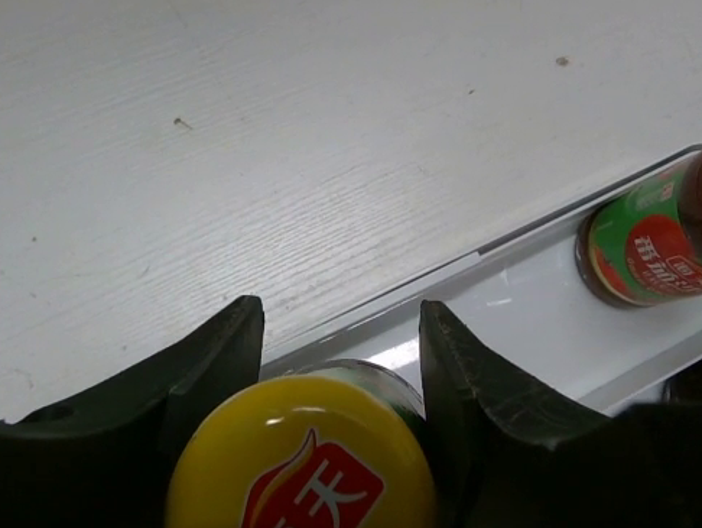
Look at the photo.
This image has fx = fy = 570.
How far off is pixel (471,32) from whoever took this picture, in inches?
12.0 inches
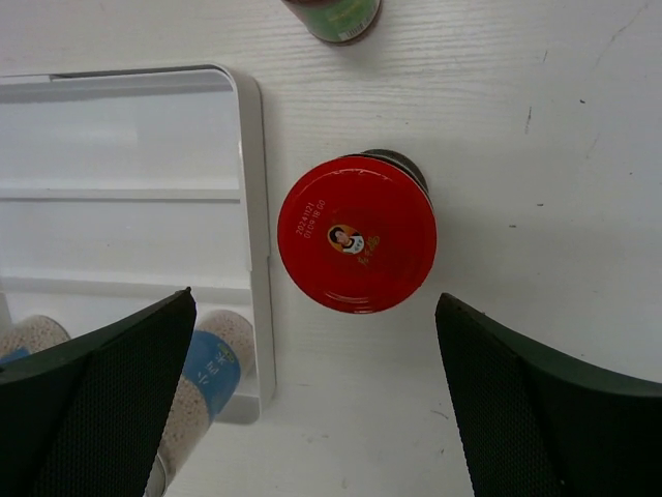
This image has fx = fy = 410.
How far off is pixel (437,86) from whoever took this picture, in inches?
10.4 inches
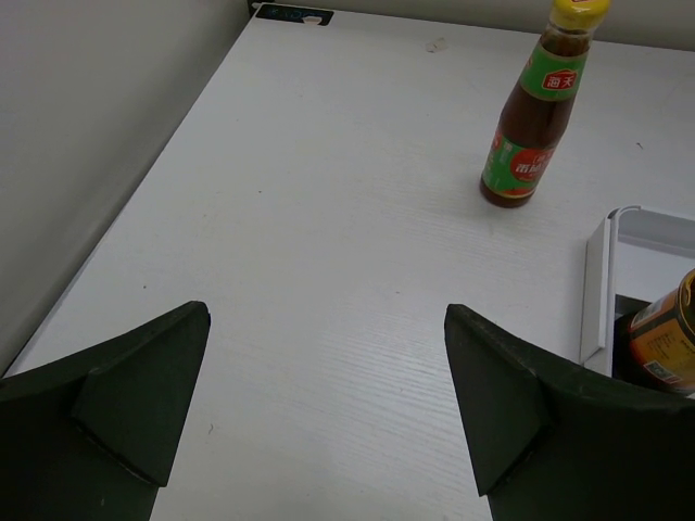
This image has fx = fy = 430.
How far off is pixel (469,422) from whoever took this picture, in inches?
4.7 inches
